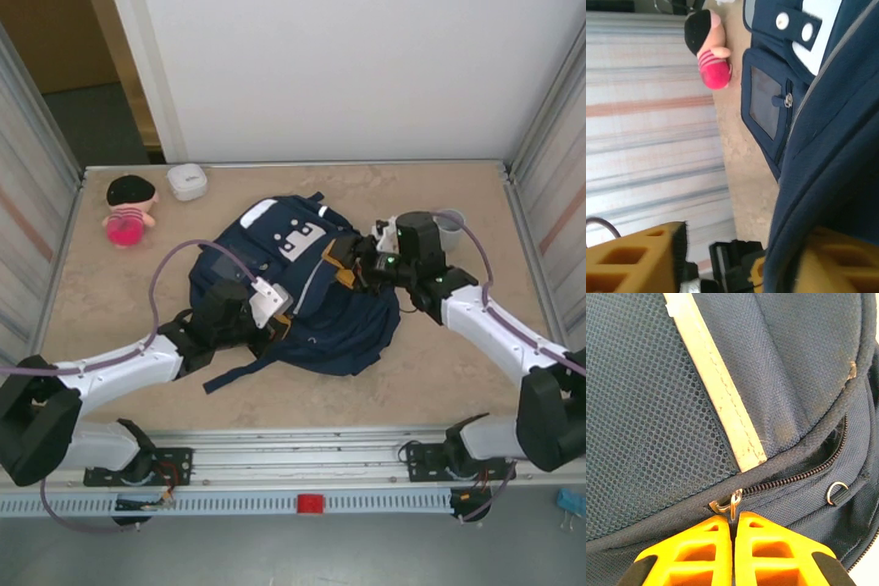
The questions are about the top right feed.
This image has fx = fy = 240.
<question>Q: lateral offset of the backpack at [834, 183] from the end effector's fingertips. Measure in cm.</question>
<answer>2.3 centimeters right</answer>
